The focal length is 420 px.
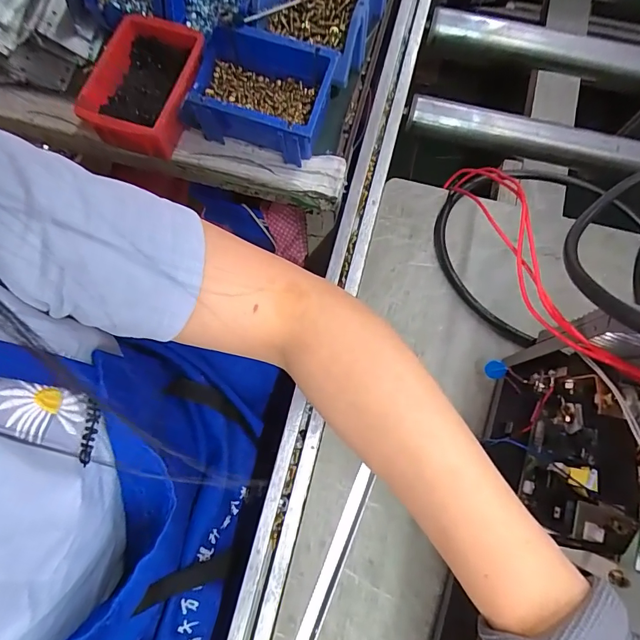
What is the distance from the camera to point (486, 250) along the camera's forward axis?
1.584 ft

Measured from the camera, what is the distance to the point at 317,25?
490 millimetres

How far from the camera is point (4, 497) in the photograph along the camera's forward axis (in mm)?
191

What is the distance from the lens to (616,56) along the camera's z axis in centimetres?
56.6

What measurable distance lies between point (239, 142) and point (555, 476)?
497 millimetres

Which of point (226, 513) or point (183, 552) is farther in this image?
point (226, 513)

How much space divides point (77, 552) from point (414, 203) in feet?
1.495

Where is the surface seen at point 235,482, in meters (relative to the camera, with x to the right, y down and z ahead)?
(-0.109, 0.208, 0.534)

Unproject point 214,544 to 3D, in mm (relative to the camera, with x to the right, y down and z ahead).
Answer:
(-128, 271, 503)

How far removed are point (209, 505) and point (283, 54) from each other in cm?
52.2

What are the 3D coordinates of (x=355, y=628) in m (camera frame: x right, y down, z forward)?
(0.034, 0.298, 0.403)

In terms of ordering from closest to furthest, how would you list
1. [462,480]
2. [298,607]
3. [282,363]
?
[462,480], [282,363], [298,607]

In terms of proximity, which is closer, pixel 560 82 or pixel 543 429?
pixel 543 429

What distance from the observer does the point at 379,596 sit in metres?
0.410

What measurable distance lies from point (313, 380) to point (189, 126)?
385 mm

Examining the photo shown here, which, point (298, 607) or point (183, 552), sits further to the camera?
point (183, 552)

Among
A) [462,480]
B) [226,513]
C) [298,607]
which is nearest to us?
[462,480]

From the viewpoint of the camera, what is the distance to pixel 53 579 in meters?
0.215

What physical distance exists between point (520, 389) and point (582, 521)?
0.492 ft

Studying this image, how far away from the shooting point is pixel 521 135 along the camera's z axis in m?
0.551

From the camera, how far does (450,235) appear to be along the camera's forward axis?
0.488 m

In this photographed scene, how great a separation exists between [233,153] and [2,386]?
0.375 meters

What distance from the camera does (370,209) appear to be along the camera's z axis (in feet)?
1.652
